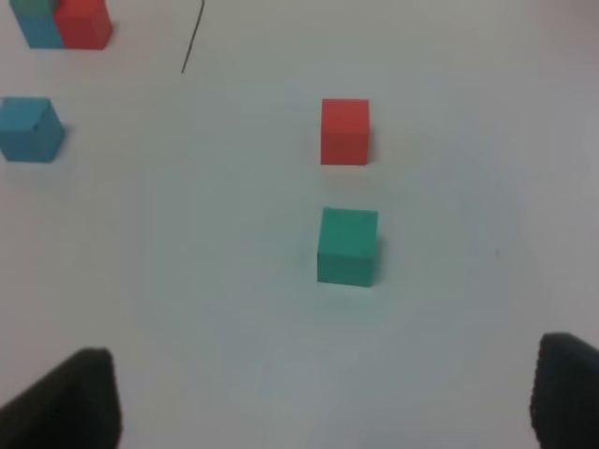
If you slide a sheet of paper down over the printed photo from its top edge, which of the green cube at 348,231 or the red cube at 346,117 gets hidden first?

the red cube

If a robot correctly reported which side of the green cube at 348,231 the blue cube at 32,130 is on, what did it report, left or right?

left

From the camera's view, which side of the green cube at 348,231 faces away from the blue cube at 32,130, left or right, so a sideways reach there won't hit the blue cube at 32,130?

right

